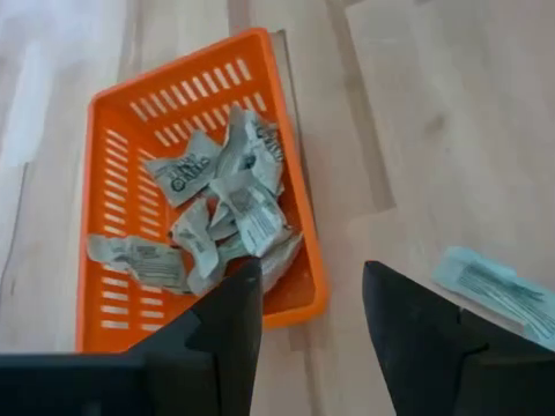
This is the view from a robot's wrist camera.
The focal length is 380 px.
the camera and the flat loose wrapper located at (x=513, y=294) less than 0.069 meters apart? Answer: no
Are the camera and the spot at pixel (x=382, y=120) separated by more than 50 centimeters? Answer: no
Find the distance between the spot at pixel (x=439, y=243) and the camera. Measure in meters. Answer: 0.182 meters
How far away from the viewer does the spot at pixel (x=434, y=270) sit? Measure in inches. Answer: 7.0 inches
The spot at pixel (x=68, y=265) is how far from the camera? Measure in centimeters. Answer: 25.1 centimeters
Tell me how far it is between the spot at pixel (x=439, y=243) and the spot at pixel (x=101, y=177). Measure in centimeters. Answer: 17.9 centimeters
